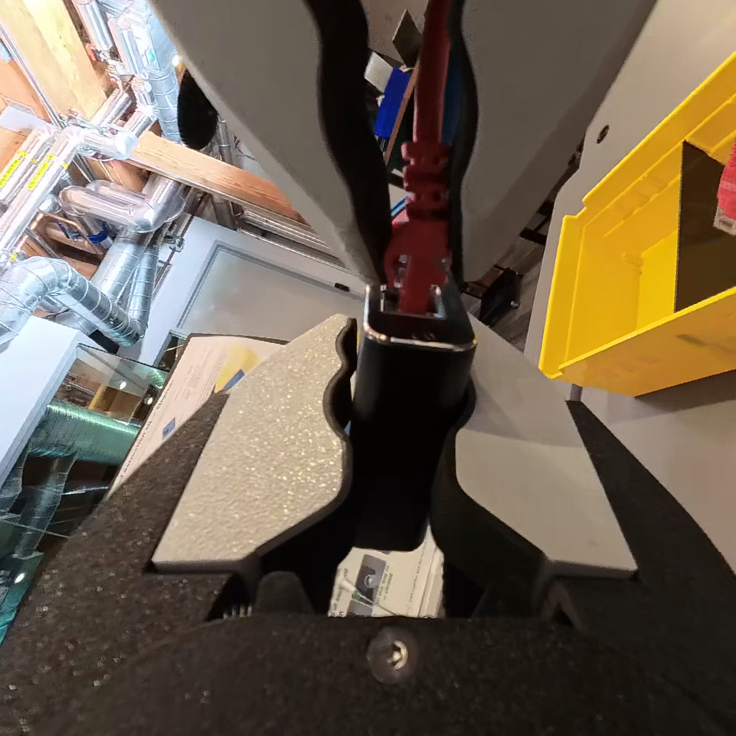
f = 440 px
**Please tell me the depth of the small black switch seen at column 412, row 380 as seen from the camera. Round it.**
3 inches.

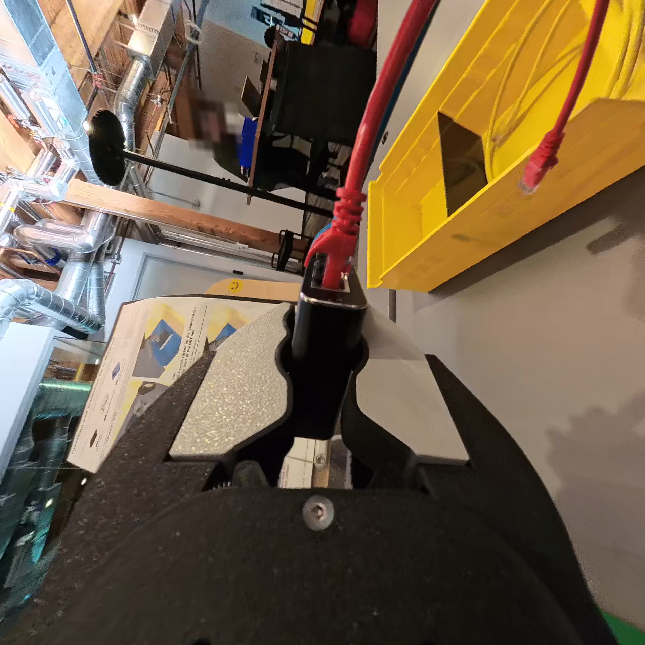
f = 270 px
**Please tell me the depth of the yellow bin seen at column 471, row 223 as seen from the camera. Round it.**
11 inches.

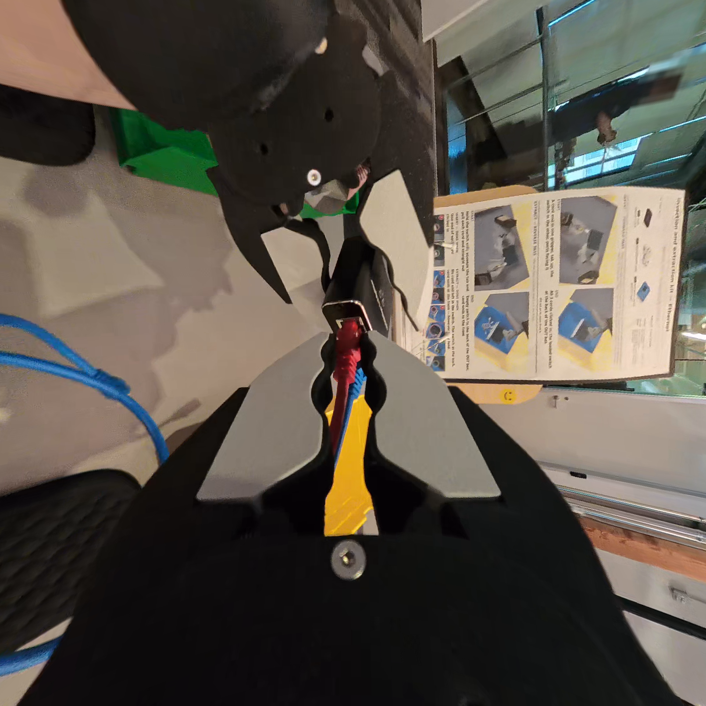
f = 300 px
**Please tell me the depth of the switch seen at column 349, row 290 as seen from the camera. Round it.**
6 inches.

